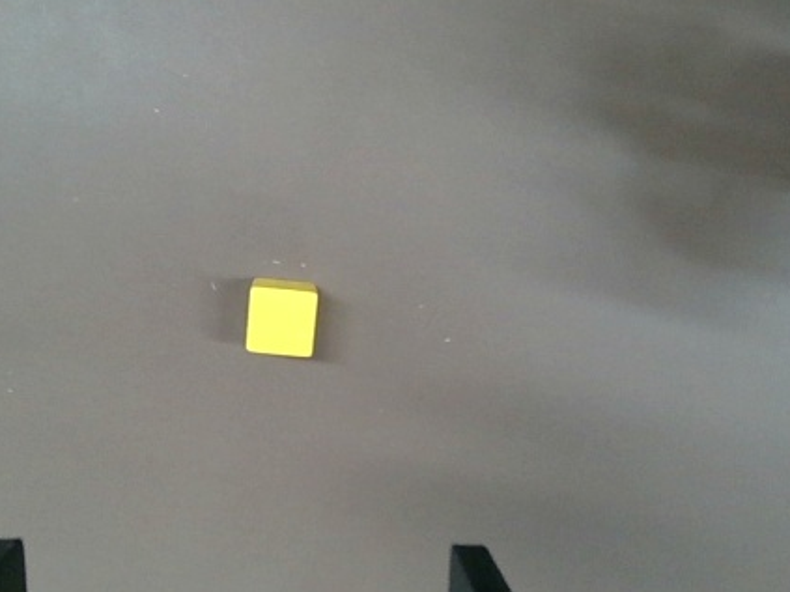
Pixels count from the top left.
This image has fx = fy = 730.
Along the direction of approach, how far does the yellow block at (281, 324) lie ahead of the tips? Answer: 38 cm
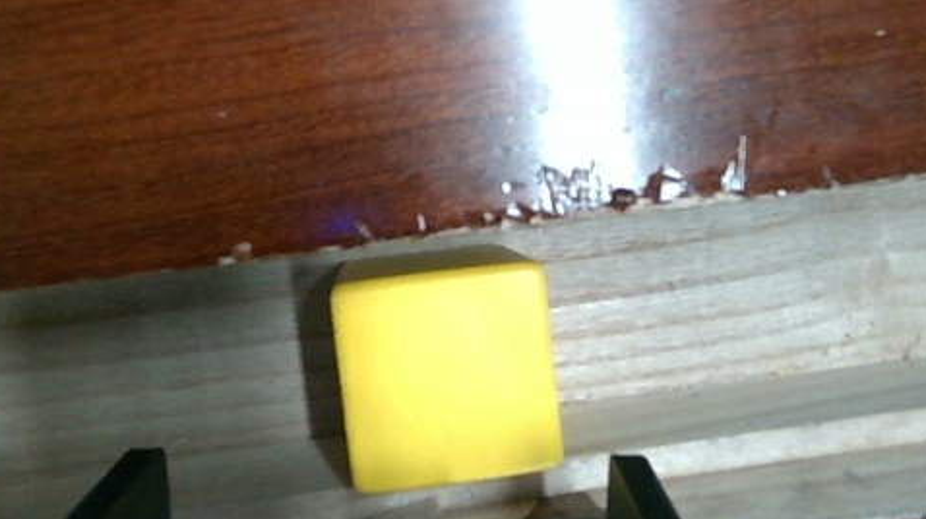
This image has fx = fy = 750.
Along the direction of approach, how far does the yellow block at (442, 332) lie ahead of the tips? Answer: 2 cm
